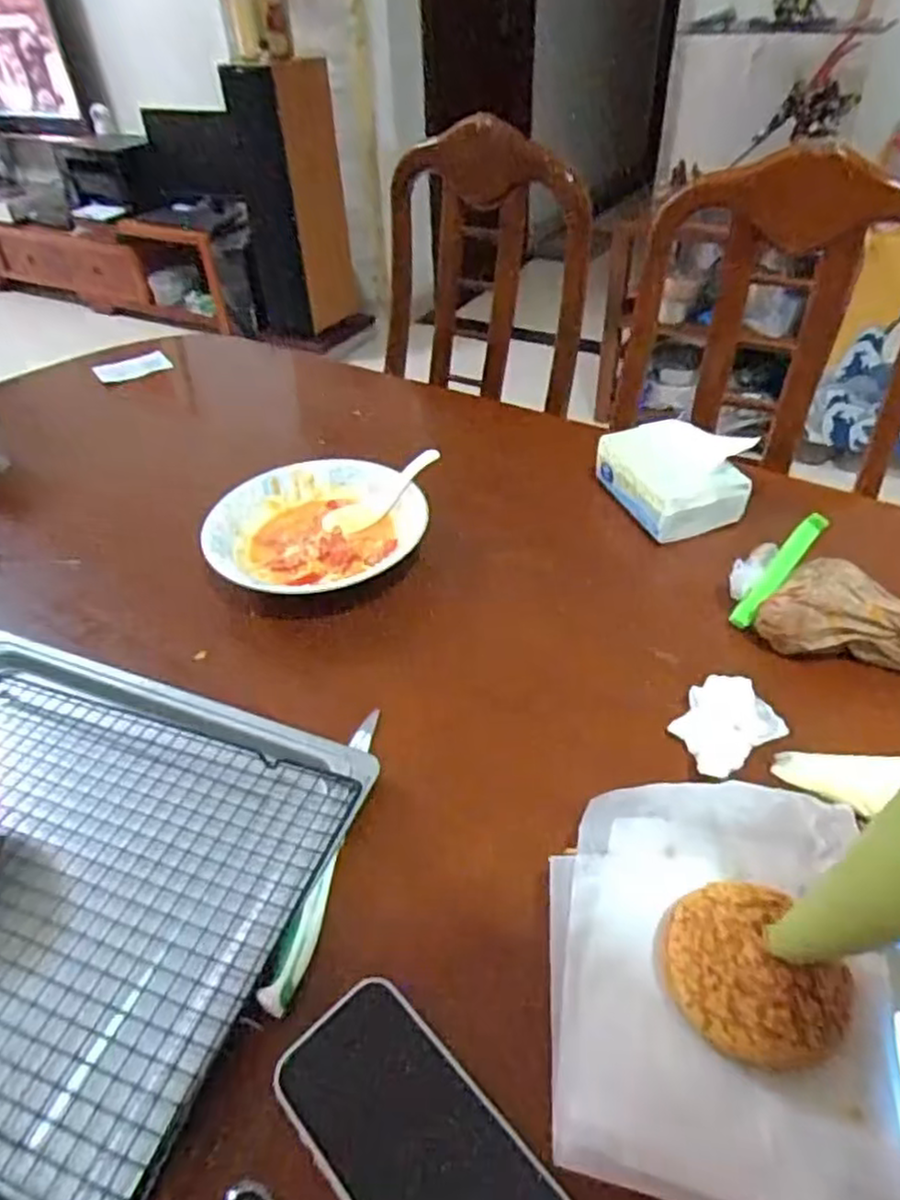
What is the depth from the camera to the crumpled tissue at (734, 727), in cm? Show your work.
Edges: (697, 772), (776, 712)
Physical size across the view: about 7.1 cm
Apparent size = sqrt((776 - 697)^2 + (772 - 712)^2) = 99 px
Focal length: about 720 px
Depth = focal length * physical size / apparent size = 720 * 7.1 / 99 = 51.6 cm
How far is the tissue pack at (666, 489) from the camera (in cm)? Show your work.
Edges: (597, 481), (751, 481)
Physical size across the view: about 15.1 cm
Apparent size = 751 - 597 = 154 px
Depth = focal length * physical size / apparent size = 720 * 15.1 / 154 = 70.6 cm
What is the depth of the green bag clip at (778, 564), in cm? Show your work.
Edges: (820, 514), (734, 627)
Physical size across the view: about 11.4 cm
Apparent size = sqrt((820 - 734)^2 + (627 - 514)^2) = 142 px
Depth = focal length * physical size / apparent size = 720 * 11.4 / 142 = 57.8 cm
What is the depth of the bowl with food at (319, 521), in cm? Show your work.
Edges: (199, 537), (429, 517)
Physical size across the view: about 21.9 cm
Apparent size = sqrt((429 - 199)^2 + (537 - 517)^2) = 231 px
Depth = focal length * physical size / apparent size = 720 * 21.9 / 231 = 68.3 cm
